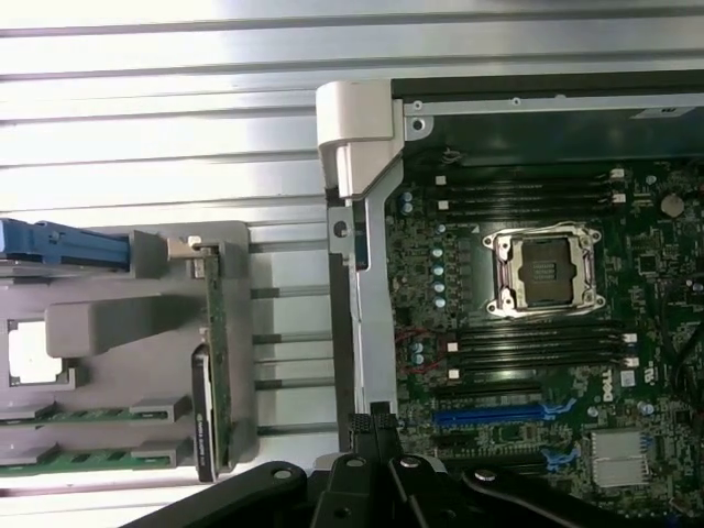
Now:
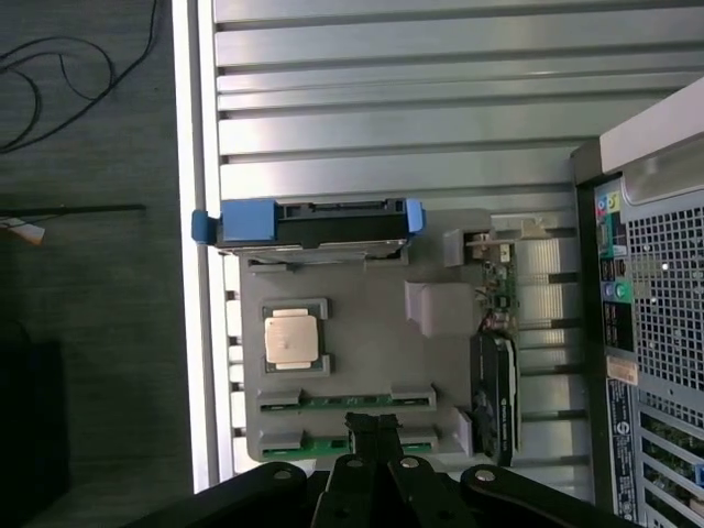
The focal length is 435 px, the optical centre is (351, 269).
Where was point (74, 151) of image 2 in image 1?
out of view
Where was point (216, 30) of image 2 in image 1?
out of view
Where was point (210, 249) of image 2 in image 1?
out of view
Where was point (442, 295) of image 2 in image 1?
[62, 316]
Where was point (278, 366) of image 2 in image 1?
[23, 380]
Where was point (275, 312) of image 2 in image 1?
[20, 325]
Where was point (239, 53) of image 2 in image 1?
out of view
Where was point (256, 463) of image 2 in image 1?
[7, 479]
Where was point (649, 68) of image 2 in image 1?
hidden
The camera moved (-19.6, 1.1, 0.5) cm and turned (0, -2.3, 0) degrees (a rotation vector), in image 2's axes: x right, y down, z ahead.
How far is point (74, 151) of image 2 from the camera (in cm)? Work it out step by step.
In image 1: out of view, so can't triangulate
Depth by eye ≈ 125.6 cm
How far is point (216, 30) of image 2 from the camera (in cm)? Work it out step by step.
In image 1: out of view, so can't triangulate
Depth by eye ≈ 38.9 cm
